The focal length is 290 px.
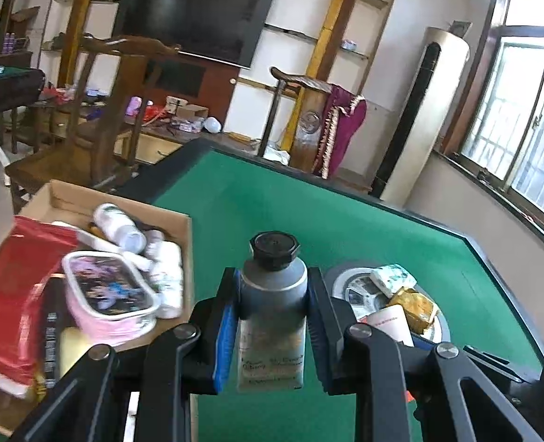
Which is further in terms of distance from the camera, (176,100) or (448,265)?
(176,100)

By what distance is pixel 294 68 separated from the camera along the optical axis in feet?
6.619

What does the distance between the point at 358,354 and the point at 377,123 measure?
2.427m

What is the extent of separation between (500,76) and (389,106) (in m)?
1.018

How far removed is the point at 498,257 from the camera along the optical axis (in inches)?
48.46

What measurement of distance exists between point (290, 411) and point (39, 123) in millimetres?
2463

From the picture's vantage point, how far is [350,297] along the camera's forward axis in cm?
39.0

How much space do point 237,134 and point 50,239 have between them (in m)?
2.191

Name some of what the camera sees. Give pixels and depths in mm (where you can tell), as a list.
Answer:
- cardboard box (175, 223): 357 mm
- red bag (11, 288)
- black cap (274, 249): 103 mm
- black TV (194, 14): 1691 mm

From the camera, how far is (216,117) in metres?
2.213

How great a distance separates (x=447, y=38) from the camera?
140.6 centimetres

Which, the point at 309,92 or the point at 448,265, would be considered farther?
the point at 309,92

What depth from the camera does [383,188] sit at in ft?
6.575

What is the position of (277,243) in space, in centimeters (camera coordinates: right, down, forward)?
(0.2, 0.8, 10.5)

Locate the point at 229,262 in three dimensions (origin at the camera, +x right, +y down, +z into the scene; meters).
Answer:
(-0.057, 0.056, 0.380)

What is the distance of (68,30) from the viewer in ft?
5.525

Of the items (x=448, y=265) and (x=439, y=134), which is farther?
(x=439, y=134)

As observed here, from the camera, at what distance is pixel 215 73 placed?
2025 millimetres
